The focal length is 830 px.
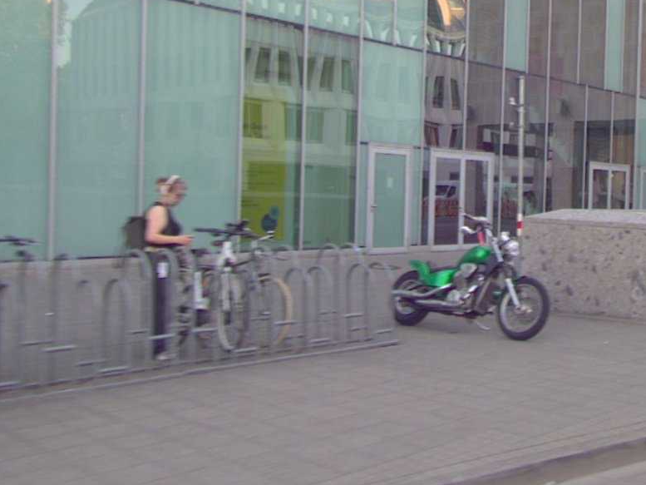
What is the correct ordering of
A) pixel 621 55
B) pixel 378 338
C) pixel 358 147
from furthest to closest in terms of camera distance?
pixel 621 55
pixel 358 147
pixel 378 338

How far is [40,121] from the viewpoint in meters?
13.7

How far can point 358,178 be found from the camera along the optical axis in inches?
706

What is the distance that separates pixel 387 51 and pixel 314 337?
11.0 metres

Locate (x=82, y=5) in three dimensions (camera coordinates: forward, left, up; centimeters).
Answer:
(1400, 386, 373)

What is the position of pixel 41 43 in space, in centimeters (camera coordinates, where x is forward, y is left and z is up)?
(1362, 436, 303)

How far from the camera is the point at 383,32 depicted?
59.8 ft

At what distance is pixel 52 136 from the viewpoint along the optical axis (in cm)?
1380

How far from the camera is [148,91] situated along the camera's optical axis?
14847mm

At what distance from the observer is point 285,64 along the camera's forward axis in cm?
5089

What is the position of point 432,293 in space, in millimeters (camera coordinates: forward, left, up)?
(9541, -1290, -571)

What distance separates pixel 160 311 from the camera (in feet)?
25.4

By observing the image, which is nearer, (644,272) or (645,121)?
(644,272)

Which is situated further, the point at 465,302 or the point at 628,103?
the point at 628,103

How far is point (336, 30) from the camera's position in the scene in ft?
57.0

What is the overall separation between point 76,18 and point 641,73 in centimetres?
1825

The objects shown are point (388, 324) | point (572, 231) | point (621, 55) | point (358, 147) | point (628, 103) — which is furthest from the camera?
point (628, 103)

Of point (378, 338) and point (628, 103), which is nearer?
point (378, 338)

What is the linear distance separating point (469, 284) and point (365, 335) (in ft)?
4.55

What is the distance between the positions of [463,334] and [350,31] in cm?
1038

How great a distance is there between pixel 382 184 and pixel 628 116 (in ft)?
48.0

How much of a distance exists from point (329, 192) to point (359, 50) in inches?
351

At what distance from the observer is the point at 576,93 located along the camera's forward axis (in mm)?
30162
